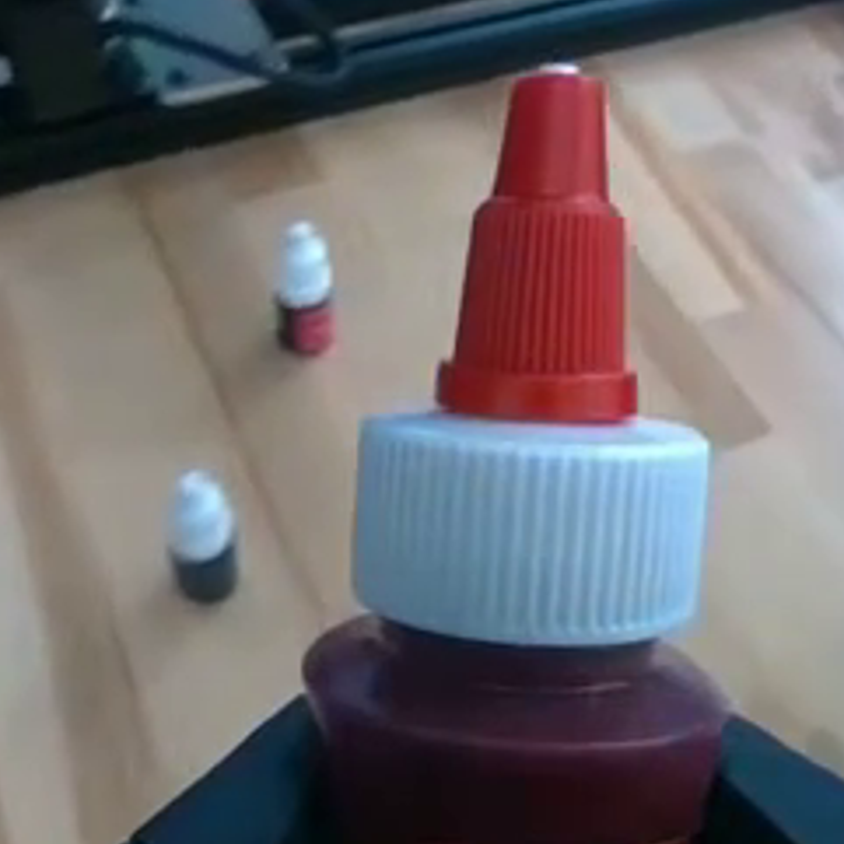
- What distance separates the red bottle at (x=520, y=723) from the camera?
- 3.3 inches
- So how far away from us is the white cap at (x=534, y=520) in this picture?
- 3.2 inches
- the white cap at (x=534, y=520), width
- 0.6 inches
